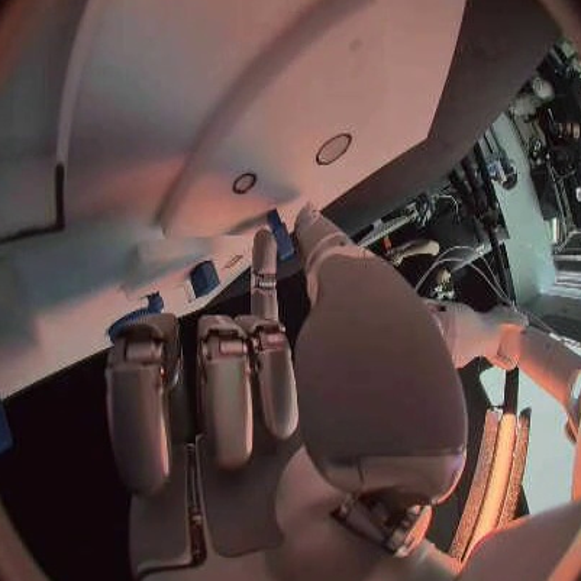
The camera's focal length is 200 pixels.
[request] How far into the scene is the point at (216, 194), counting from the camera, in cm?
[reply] Close to 8.1 cm.
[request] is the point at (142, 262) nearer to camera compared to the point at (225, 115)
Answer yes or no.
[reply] No
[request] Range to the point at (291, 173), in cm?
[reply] Approximately 9.9 cm.
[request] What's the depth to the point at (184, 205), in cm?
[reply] The depth is 7.3 cm.
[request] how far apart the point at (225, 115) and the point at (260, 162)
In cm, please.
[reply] Looks like 2.7 cm.
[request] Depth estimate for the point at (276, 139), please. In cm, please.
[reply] Roughly 6.9 cm.
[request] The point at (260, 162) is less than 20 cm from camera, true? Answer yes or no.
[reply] Yes
